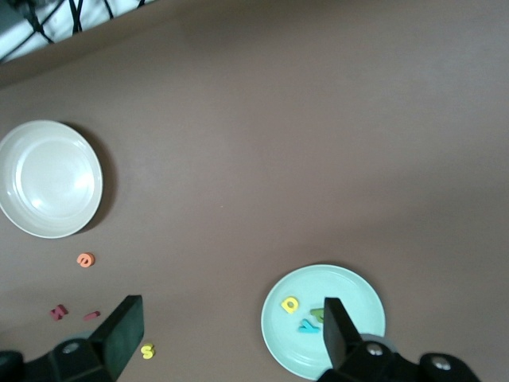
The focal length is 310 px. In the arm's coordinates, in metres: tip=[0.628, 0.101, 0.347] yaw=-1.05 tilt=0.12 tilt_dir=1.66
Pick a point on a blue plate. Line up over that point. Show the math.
Blue plate: at (292, 334)
Where the gripper would land: (270, 214)
Error right in the image ≈ 0.034 m
Error up in the image ≈ -0.205 m
Image right, in the arm's axes = (cos(yaw), sin(yaw)) = (cos(-1.05), sin(-1.05)) = (0.498, -0.867)
Image up, in the arm's axes = (-sin(yaw), cos(yaw)) = (0.867, 0.498)
Move = error right × image right + error up × image up = 0.034 × (0.498, -0.867) + (-0.205) × (0.867, 0.498) = (-0.161, -0.132) m
Target = tip + move = (0.628, 0.101) + (-0.161, -0.132) = (0.467, -0.031) m
Distance to move = √((-0.161)² + (-0.132)²) = 0.208 m
Lined up already (within 0.02 m)? 0.208 ≥ 0.02, so no
